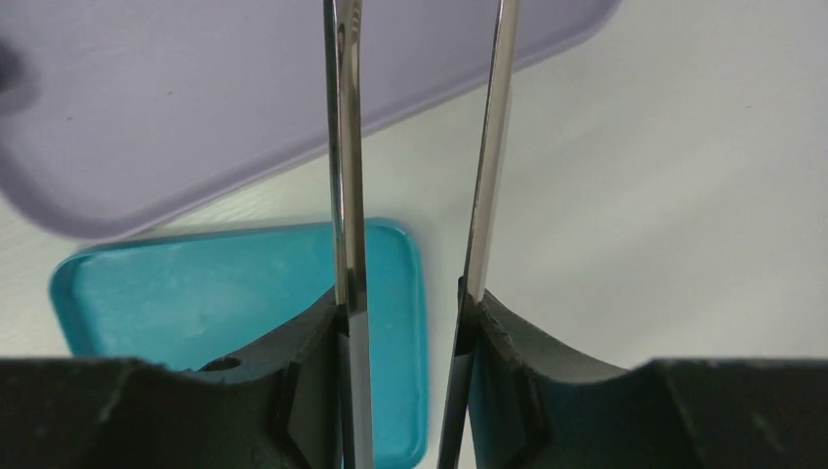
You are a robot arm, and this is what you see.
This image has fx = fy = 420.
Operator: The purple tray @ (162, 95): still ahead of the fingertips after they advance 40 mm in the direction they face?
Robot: Yes
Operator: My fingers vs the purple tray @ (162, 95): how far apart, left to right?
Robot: Roughly 4 in left for the purple tray @ (162, 95).
